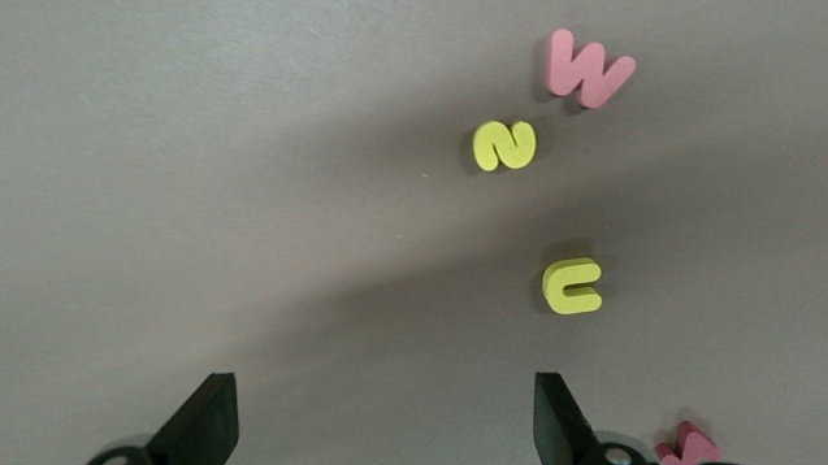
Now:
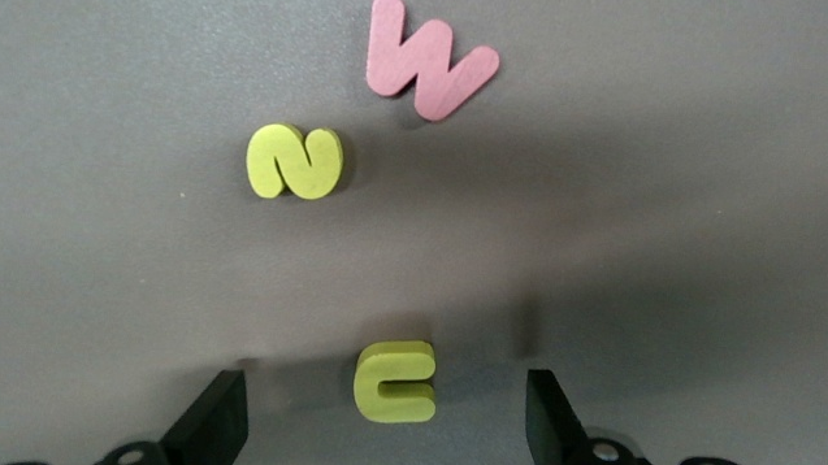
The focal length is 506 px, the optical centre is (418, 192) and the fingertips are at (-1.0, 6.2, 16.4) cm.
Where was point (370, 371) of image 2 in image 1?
[558, 279]
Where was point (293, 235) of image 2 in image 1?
[501, 194]
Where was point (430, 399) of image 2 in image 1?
[598, 295]
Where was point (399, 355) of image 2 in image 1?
[576, 267]
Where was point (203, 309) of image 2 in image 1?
[442, 251]
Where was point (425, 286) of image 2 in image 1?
[588, 219]
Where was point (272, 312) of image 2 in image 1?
[488, 247]
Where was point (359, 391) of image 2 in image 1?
[550, 294]
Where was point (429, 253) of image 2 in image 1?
[589, 199]
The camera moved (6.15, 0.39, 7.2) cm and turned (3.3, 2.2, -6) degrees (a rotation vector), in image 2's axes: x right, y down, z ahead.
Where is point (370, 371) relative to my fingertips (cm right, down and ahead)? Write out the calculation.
Match in image 1: (558, 279)
Lens distortion: small
Corrected for the turn = (558, 279) rotated by (-3.3, -2.2, 6) degrees = (528, 322)
Shift in x = 528 − 370 = 158 px
Pixels from centre = 528 − 418 = 110 px
Depth = (focal length × move right − pixels from centre × move ahead) / shift = (506 × 6.15 − 110 × 7.2) / 158 = (3111.9 − 792) / 158 = 2319.9 / 158 = 14.7 cm
Right of the camera = (x − centre x) × depth / focal length = (370 − 418) × 14.7 / 506 = -1.4 cm
Down from the camera = (y − centre y) × depth / focal length = (371 − 192) × 14.7 / 506 = 5.2 cm
Offset = (right, down, depth) − fingertips = (-1.4, 5.2, 14.7) − (-1.0, 6.2, 16.4) = (-0.4, -1.0, -1.7) cm
Between the fingers? maybe
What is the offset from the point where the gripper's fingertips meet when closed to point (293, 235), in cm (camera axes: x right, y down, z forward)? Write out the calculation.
Match in image 1: (501, 194)
Lens distortion: small
Corrected for the turn = (501, 194) rotated by (-3.3, -2.2, 6) degrees = (479, 231)
Shift in x = 479 − 293 = 186 px
Pixels from centre = 479 − 418 = 61 px
Depth = (focal length × move right − pixels from centre × move ahead) / shift = (506 × 6.15 − 61 × 7.2) / 186 = (3111.9 − 439.2) / 186 = 2672.7 / 186 = 14.4 cm
Right of the camera = (x − centre x) × depth / focal length = (293 − 418) × 14.4 / 506 = -3.6 cm
Down from the camera = (y − centre y) × depth / focal length = (235 − 192) × 14.4 / 506 = 1.2 cm
Offset = (right, down, depth) − fingertips = (-3.6, 1.2, 14.4) − (-1.0, 6.2, 16.4) = (-2.6, -5.0, -2.0) cm
Between the fingers? no
